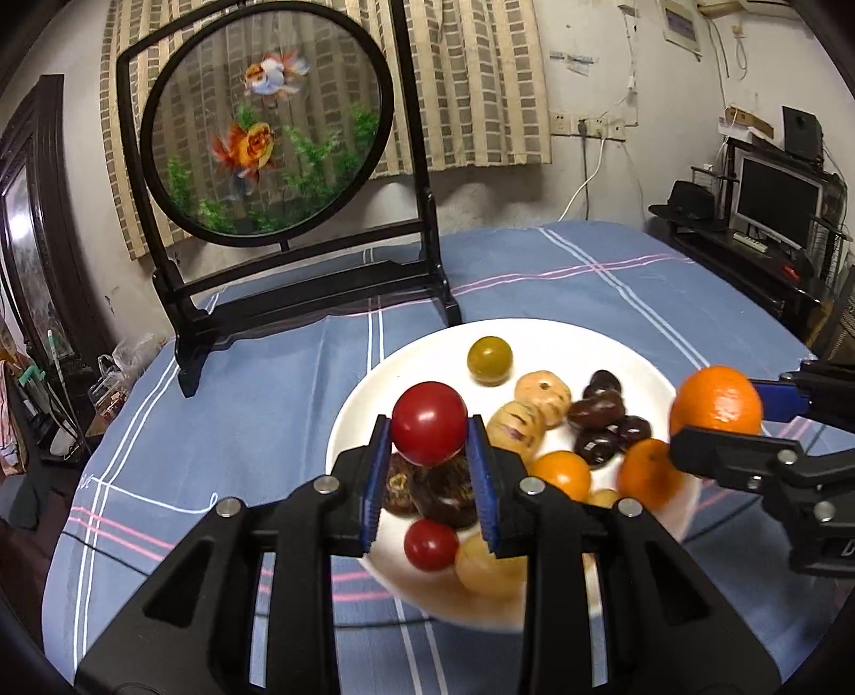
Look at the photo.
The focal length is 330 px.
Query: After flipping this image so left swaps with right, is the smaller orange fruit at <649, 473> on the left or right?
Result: left
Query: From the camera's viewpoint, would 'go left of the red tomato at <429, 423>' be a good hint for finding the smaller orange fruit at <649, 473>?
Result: no
